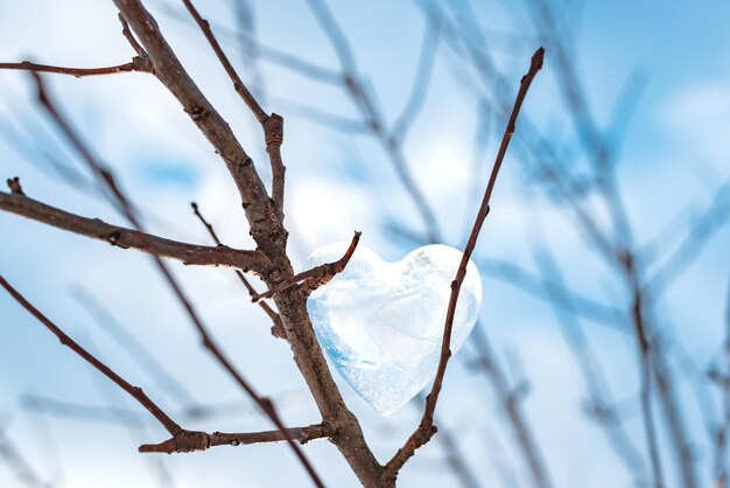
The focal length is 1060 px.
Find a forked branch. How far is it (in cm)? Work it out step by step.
Position in the image: (233, 438)
Edge pixels: (140, 447), (331, 431)
Size in the image = √((331 - 140)² + (447 - 431)²) = 192 px
Actual size ≈ 4.9 cm
Depth = focal length · actual size / size in the image = 1060 · 4.9 / 192 = 27.1 cm
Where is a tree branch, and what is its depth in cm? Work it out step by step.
Position in the image: (456, 286)
Edge pixels: (393, 482), (540, 48)
Size in the image = √((540 - 393)² + (482 - 48)²) = 458 px
Actual size ≈ 12.2 cm
Depth = focal length · actual size / size in the image = 1060 · 12.2 / 458 = 28.2 cm
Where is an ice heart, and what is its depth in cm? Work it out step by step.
Position in the image: (391, 318)
Edge pixels: (335, 364), (470, 262)
Size in the image = √((470 - 335)² + (364 - 262)²) = 169 px
Actual size ≈ 4.8 cm
Depth = focal length · actual size / size in the image = 1060 · 4.8 / 169 = 30.1 cm
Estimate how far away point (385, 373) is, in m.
0.304
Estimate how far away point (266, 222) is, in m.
0.284
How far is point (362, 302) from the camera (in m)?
0.301
